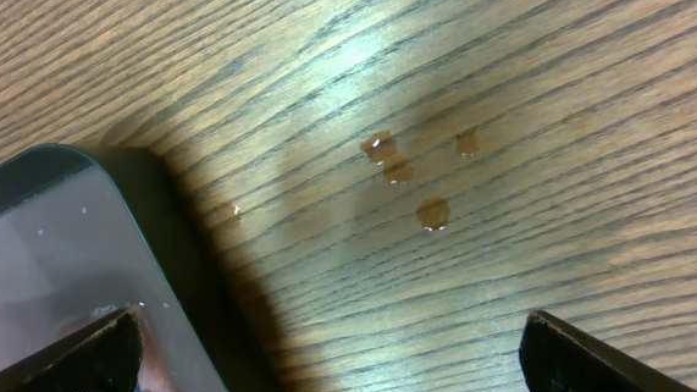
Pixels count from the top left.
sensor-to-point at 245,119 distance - 16 centimetres
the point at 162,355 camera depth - 20 centimetres
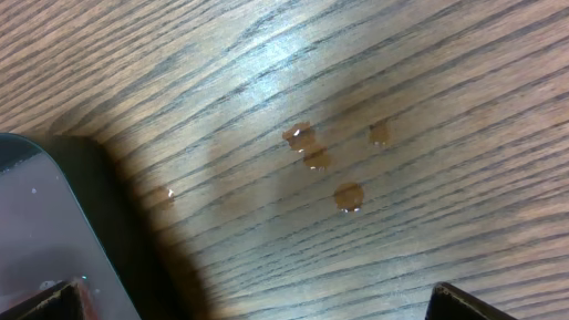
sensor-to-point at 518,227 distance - 16 centimetres
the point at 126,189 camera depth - 17 centimetres
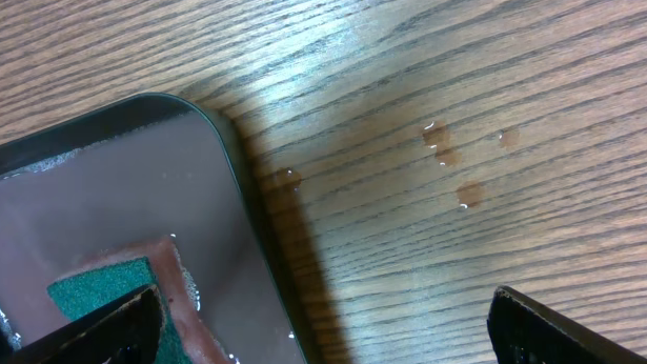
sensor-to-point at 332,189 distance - 17 centimetres
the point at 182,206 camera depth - 17 centimetres
